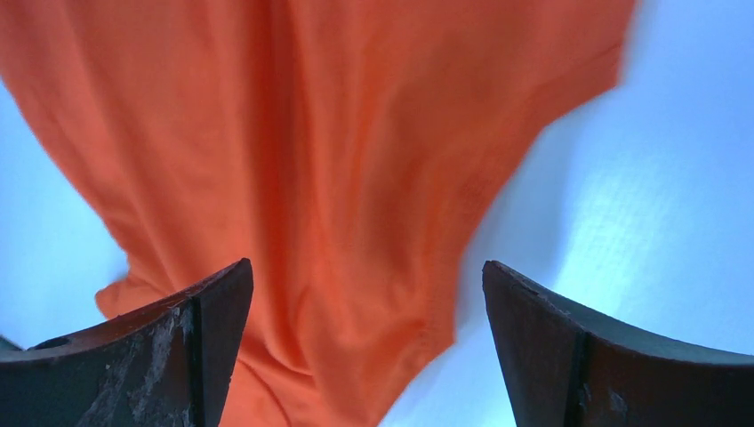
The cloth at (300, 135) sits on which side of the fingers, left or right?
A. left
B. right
A
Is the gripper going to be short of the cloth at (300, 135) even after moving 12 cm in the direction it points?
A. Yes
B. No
B
